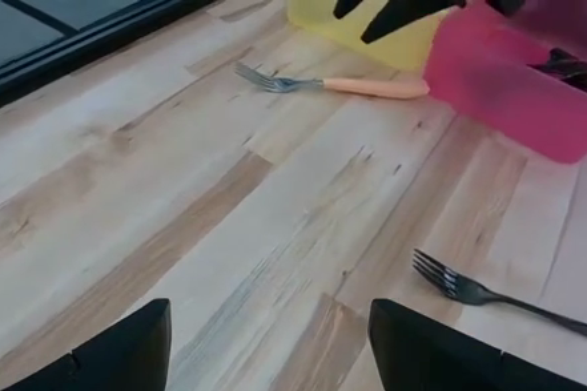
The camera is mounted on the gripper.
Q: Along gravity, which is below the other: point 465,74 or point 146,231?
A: point 146,231
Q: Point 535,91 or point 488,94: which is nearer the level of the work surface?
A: point 488,94
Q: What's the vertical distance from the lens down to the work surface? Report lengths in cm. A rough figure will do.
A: 25
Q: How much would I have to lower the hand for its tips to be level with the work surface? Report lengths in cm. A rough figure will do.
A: 15
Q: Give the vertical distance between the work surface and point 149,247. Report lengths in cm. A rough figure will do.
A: 0
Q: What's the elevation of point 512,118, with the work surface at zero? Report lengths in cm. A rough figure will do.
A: 2
